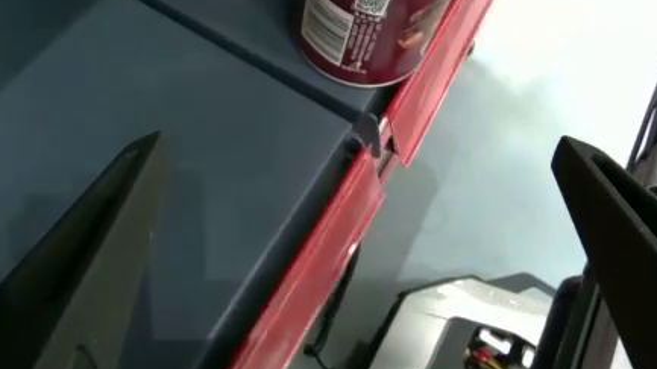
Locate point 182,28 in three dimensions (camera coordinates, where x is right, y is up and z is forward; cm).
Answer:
(-6.9, 7.3, 23.5)

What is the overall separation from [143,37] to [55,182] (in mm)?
78

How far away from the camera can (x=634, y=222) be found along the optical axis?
0.096m

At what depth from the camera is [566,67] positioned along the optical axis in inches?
57.94

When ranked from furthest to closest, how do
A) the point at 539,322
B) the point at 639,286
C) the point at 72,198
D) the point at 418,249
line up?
the point at 418,249, the point at 539,322, the point at 72,198, the point at 639,286

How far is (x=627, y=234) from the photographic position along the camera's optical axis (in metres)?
0.098

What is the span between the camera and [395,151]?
25.5cm

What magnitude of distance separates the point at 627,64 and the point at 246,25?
158.9 centimetres

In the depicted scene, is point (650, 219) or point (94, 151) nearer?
point (650, 219)

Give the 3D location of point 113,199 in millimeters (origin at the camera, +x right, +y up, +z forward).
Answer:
(-43, -3, 101)

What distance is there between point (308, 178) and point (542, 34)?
152.5cm

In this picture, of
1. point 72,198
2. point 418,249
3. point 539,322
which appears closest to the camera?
point 72,198

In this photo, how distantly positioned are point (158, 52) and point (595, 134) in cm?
142.9

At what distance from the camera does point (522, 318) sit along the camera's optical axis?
962 mm

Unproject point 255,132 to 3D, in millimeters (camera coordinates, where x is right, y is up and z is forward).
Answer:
(-32, 22, 218)

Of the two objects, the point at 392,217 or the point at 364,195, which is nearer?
the point at 364,195

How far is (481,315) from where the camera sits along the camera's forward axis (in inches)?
37.38

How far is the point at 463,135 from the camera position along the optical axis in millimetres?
1345

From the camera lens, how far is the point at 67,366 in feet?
0.252

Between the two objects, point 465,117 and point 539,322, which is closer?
point 539,322

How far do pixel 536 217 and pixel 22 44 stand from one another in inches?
49.56

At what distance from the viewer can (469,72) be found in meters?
1.427

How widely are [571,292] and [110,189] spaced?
1.557 feet
